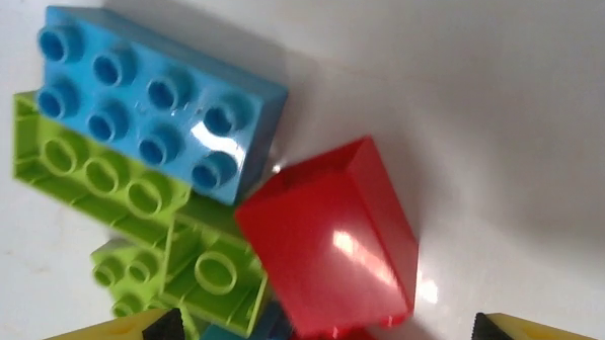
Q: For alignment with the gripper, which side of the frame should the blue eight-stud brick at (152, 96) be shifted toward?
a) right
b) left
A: a) right
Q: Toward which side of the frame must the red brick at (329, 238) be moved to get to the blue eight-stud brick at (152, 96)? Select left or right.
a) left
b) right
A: a) left
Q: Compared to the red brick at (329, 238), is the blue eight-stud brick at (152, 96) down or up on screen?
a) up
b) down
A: a) up
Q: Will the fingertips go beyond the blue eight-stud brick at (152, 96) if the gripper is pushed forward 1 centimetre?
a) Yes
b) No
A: b) No
